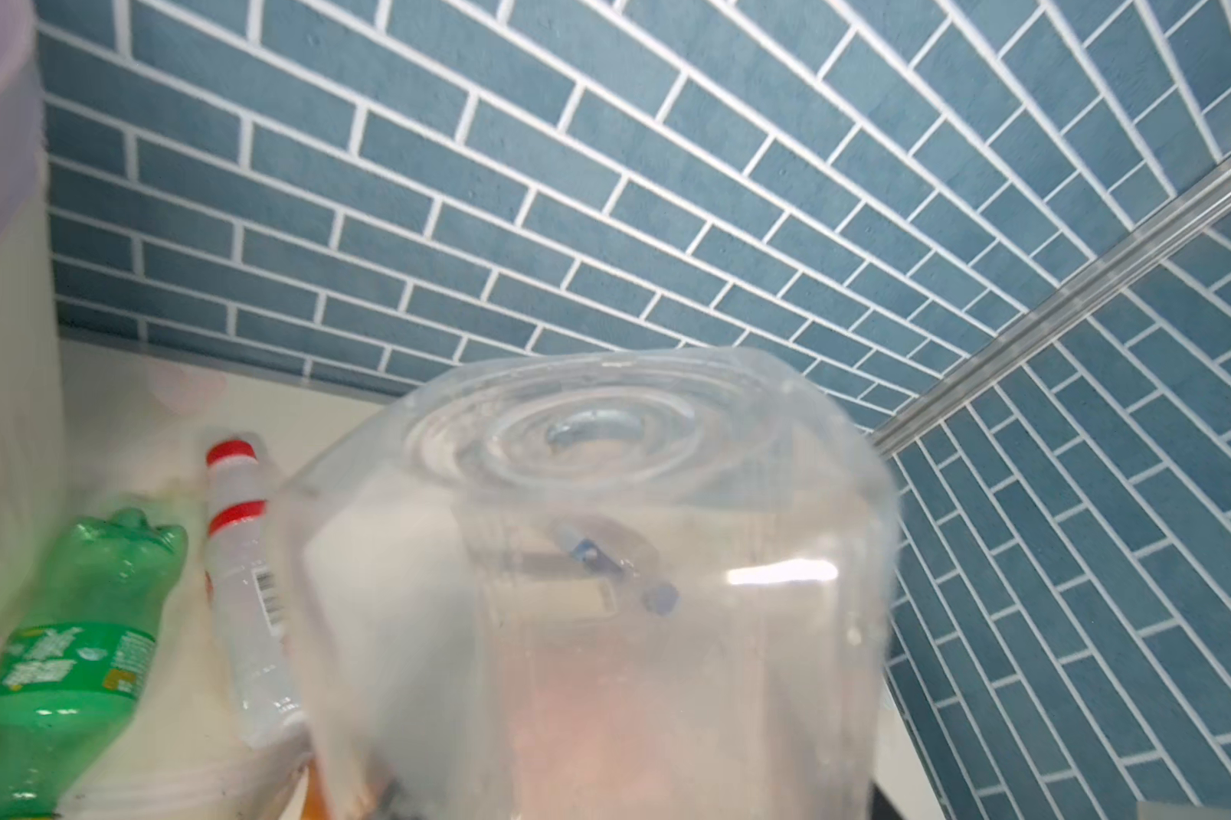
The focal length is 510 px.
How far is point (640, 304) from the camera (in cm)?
52.6
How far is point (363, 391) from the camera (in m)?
0.527
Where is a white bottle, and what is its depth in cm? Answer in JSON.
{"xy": [240, 579], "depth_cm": 33.1}
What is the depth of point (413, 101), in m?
0.353
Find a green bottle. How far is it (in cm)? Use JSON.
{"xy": [56, 707], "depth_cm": 25.1}
